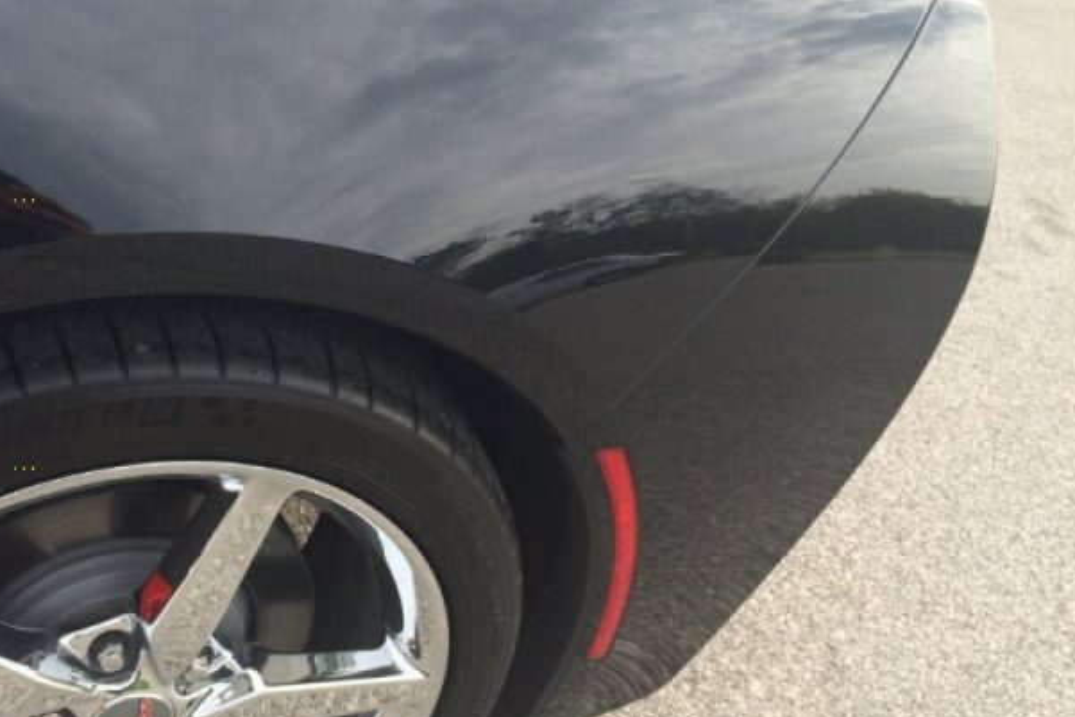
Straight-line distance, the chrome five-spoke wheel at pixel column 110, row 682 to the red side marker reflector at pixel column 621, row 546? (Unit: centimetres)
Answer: 39.0 cm
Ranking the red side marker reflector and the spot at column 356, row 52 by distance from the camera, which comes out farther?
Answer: the red side marker reflector
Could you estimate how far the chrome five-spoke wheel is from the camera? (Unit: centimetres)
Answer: 115.6 cm
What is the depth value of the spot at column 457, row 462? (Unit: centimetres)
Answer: 108.7 cm
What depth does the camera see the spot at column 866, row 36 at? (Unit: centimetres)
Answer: 118.1 cm
